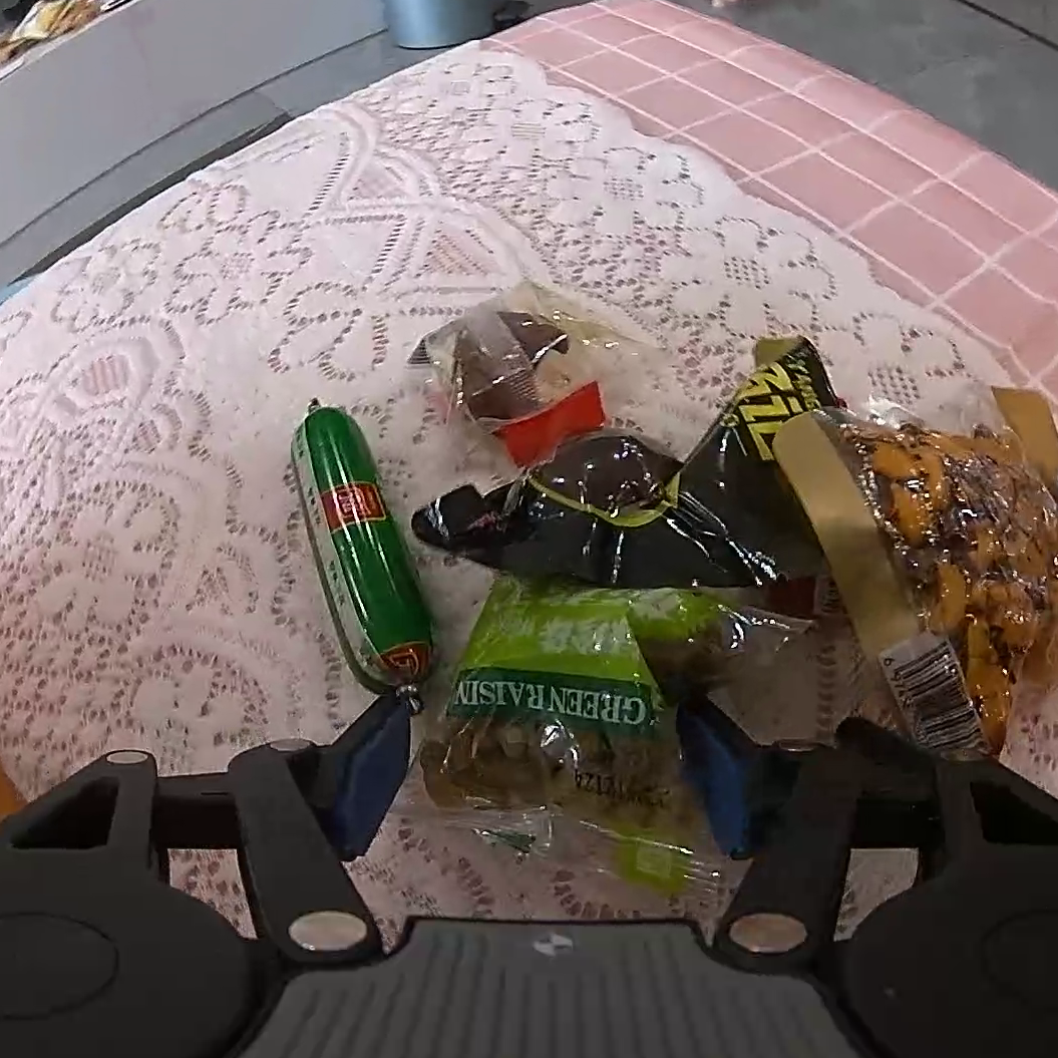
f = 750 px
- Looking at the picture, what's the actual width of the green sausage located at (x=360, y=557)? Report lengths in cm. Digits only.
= 2.1
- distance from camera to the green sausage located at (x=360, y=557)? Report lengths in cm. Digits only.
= 17.0
